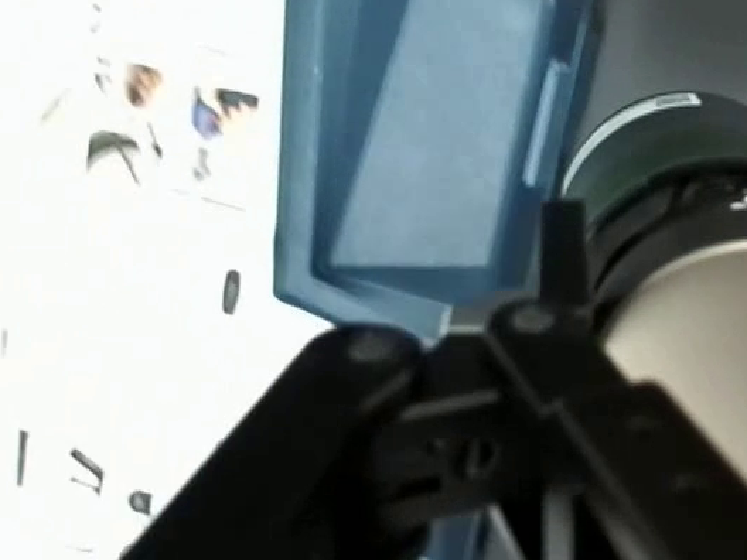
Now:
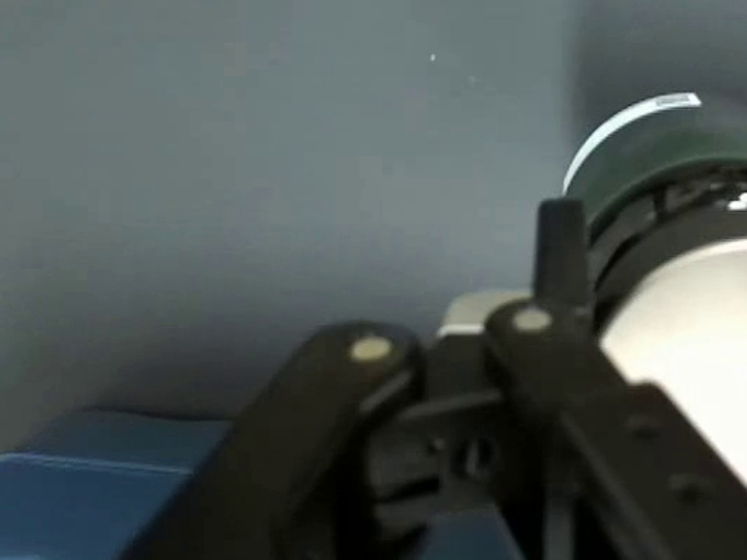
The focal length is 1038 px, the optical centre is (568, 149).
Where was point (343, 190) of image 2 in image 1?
out of view
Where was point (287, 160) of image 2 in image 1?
out of view
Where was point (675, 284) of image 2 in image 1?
moved
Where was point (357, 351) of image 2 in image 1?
on the gripper
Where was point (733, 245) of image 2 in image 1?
moved
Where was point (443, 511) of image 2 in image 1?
on the gripper
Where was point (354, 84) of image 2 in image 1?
out of view
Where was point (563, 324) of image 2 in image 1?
on the gripper
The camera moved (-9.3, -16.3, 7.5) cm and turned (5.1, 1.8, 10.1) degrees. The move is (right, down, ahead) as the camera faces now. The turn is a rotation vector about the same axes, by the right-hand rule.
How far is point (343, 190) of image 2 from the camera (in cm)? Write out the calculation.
Match in image 1: out of view, so can't triangulate
Depth ≈ 32.6 cm
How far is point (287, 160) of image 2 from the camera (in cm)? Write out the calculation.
Match in image 1: out of view, so can't triangulate
Depth ≈ 32.6 cm
